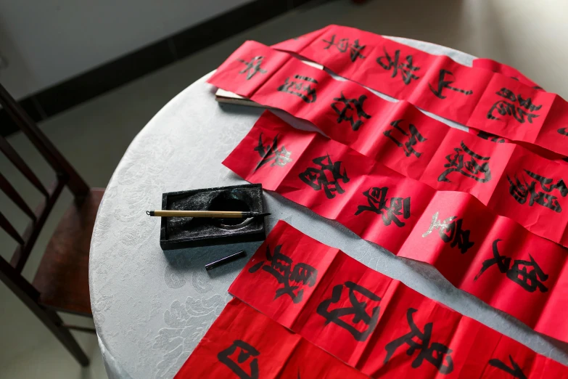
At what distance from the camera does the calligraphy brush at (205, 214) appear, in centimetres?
~132 centimetres

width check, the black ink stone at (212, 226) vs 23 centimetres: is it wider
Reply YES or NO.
NO

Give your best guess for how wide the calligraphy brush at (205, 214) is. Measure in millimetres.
~11 millimetres

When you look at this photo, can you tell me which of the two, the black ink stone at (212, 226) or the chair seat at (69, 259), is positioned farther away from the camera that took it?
the chair seat

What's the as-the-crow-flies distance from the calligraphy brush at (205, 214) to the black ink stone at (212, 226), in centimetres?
~4 centimetres

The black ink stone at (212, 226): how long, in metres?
~0.21 metres

